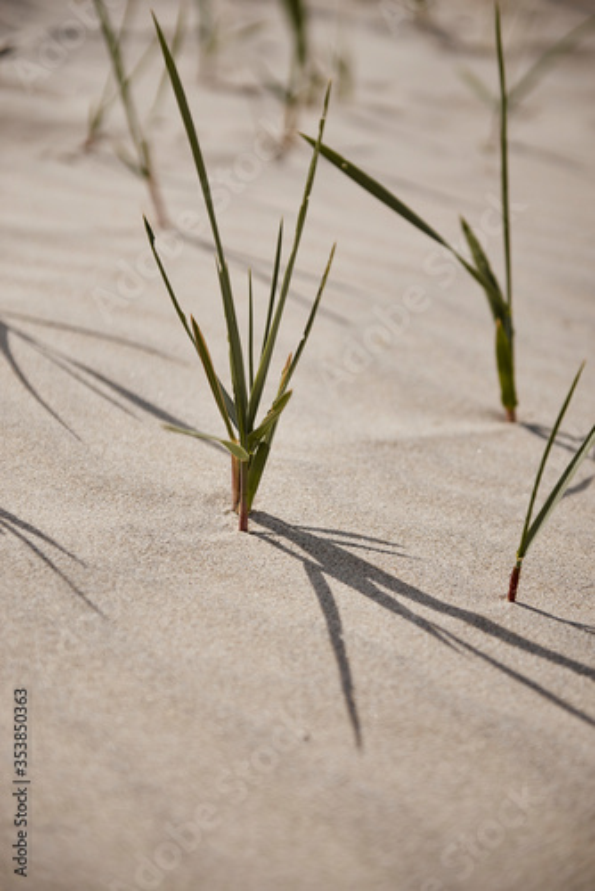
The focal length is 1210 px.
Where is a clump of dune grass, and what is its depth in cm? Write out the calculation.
Location: (241, 359)
Edge pixels: (155, 20), (244, 530)
Size in the image = √((244 − 155)² + (530 − 20)²) = 518 px
Actual size ≈ 25.1 cm
Depth = focal length × actual size ÷ size in the image = 1210 × 25.1 ÷ 518 = 58.6 cm
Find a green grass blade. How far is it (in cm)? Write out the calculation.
Location: (218, 239)
Edge pixels: (154, 15), (243, 439)
Size in the image = √((243 − 154)² + (439 − 15)²) = 433 px
Actual size ≈ 20.4 cm
Depth = focal length × actual size ÷ size in the image = 1210 × 20.4 ÷ 433 = 57.0 cm
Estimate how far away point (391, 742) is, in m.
0.524
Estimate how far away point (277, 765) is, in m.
0.512
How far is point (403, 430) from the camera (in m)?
0.736
